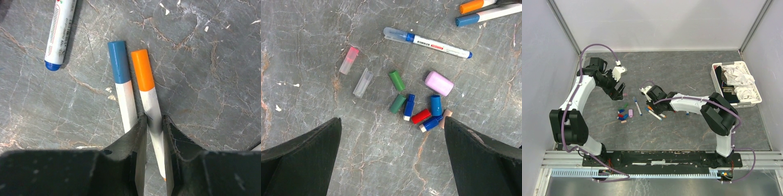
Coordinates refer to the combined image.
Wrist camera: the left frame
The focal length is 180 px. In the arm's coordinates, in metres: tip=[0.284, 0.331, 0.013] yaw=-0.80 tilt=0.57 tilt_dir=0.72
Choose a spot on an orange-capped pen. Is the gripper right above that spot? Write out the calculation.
Orange-capped pen: pixel (142, 69)
Where the gripper would land: (155, 118)
Offset right in the picture ≈ -0.009 m
Offset up in the picture ≈ 0.042 m
Picture right, in the arm's axes = (cos(yaw), sin(yaw)) = (cos(-0.80), sin(-0.80)) = (0.697, -0.717)
Picture up, in the arm's axes = (-sin(yaw), cos(yaw)) = (0.717, 0.697)
Move = offset right × picture right + offset up × picture up = -0.009 × (0.697, -0.717) + 0.042 × (0.717, 0.697) = (0.024, 0.036) m
New position = tip + move = (0.284, 0.331) + (0.024, 0.036) = (0.308, 0.367) m
Length of the move = √(0.024² + 0.036²) = 0.043 m
Lined up (within 0.02 m)? 0.043 ≥ 0.02, so no
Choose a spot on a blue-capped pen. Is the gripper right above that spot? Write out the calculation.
Blue-capped pen: pixel (119, 61)
Where the gripper would land: (155, 118)
Offset right in the picture ≈ -0.026 m
Offset up in the picture ≈ 0.048 m
Picture right, in the arm's axes = (cos(yaw), sin(yaw)) = (cos(-0.80), sin(-0.80)) = (0.697, -0.717)
Picture up, in the arm's axes = (-sin(yaw), cos(yaw)) = (0.717, 0.697)
Move = offset right × picture right + offset up × picture up = -0.026 × (0.697, -0.717) + 0.048 × (0.717, 0.697) = (0.016, 0.052) m
New position = tip + move = (0.284, 0.331) + (0.016, 0.052) = (0.300, 0.383) m
Length of the move = √(0.016² + 0.052²) = 0.054 m
Lined up (within 0.02 m)? 0.054 ≥ 0.02, so no
